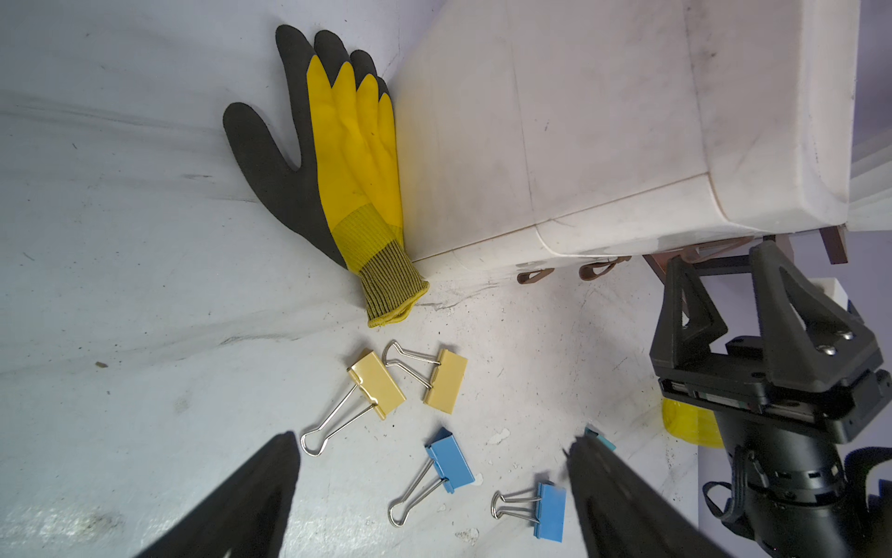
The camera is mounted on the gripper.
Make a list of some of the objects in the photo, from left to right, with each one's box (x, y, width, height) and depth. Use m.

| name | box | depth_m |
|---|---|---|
| yellow black work glove | [223, 25, 206, 302] | 0.244 |
| yellow binder clip | [300, 352, 106, 105] | 0.256 |
| yellow binder clip | [382, 340, 86, 74] | 0.300 |
| blue binder clip | [388, 428, 87, 99] | 0.293 |
| white plastic box | [391, 0, 468, 279] | 0.182 |
| blue binder clip | [491, 483, 75, 60] | 0.353 |

